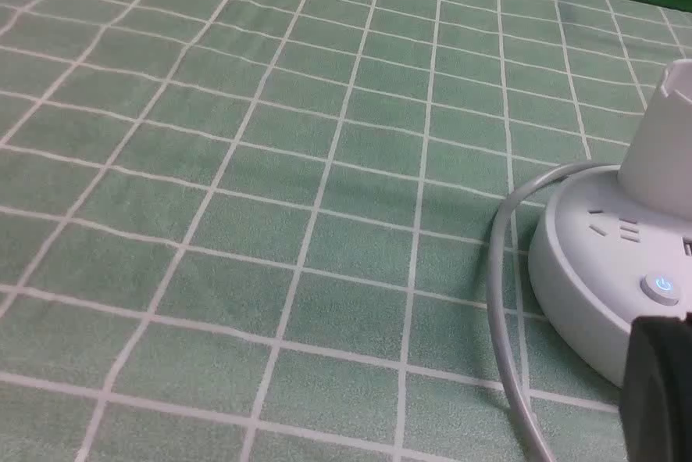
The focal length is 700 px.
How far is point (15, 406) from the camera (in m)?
0.229
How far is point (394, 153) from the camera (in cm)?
37.9
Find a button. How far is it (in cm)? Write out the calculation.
Position in the image: (658, 287)
Edges: (640, 281), (679, 297)
Size in pixels = sqrt((679 - 640)^2 + (297 - 281)^2) = 42 px
Real size: about 1.6 cm
Distance = focal length * real size / size in pixels = 700 * 1.6 / 42 = 26.7 cm
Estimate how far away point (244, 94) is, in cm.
39.5
